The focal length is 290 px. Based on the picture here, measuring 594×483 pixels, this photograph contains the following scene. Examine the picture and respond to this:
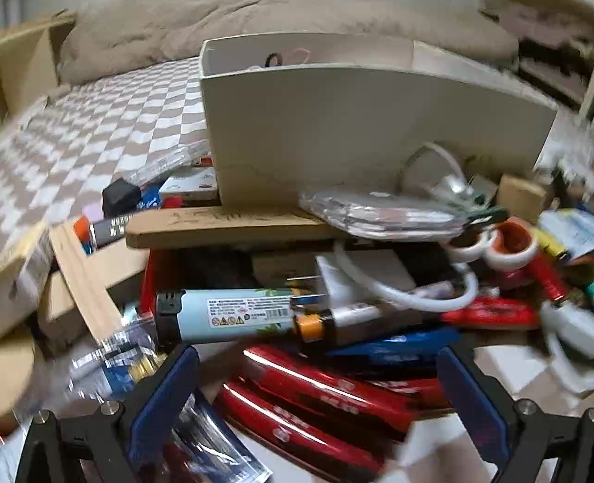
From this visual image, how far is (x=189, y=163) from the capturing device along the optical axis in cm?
20.2

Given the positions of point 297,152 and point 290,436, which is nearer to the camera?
point 290,436

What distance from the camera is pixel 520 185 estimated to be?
0.149m

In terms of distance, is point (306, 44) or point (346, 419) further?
point (306, 44)

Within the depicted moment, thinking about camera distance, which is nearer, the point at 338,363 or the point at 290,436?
the point at 290,436

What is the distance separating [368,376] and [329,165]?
4.39 inches

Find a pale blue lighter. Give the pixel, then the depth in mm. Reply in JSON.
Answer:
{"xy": [225, 314], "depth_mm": 114}

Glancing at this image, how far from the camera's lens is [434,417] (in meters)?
0.105

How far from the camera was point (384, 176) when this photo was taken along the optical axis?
6.72 inches

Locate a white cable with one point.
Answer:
[408,299]

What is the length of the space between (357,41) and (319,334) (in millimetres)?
386

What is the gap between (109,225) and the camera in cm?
15.4

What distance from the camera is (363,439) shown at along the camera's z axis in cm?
9.6

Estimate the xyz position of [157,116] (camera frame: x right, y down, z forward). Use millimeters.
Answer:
(-215, -193, 371)

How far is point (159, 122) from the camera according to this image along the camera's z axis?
0.355m

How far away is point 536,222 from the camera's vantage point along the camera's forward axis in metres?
0.152

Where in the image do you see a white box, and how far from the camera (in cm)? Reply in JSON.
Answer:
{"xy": [365, 127], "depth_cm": 14.3}

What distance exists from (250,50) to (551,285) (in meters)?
0.382

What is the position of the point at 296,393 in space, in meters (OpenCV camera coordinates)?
(-0.001, 0.062, 0.106)

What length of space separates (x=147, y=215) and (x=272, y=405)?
0.107 meters

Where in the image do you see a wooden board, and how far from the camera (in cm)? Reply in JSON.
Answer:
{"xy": [225, 225], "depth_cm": 12.2}
